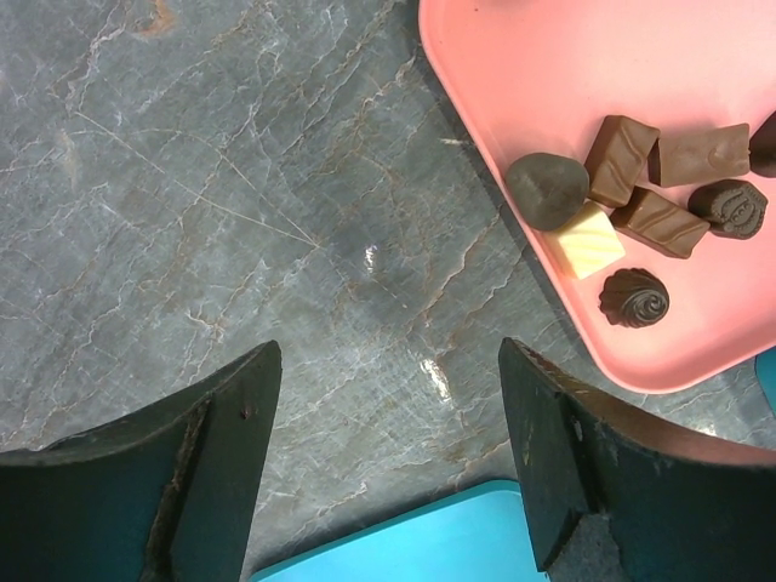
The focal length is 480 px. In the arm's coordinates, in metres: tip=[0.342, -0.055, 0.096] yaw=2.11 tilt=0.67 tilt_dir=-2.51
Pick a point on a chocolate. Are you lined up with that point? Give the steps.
Chocolate: at (623, 142)
Going straight down, the gripper lands at: (404, 293)
Gap right in the picture ≈ 0.092 m
Gap up in the picture ≈ 0.068 m
Picture right, in the arm's axes = (cos(yaw), sin(yaw)) = (cos(2.11), sin(2.11)) = (-0.513, 0.858)
Picture up, in the arm's axes = (-sin(yaw), cos(yaw)) = (-0.858, -0.513)
Move = gap right * picture right + gap up * picture up = 0.092 * (-0.513, 0.858) + 0.068 * (-0.858, -0.513) = (-0.106, 0.044) m
New position = tip + move = (0.342, -0.055) + (-0.106, 0.044) = (0.236, -0.011) m
Distance to move = sqrt((-0.106)^2 + 0.044^2) = 0.115 m
Lined up (within 0.02 m)? 0.115 >= 0.02, so no
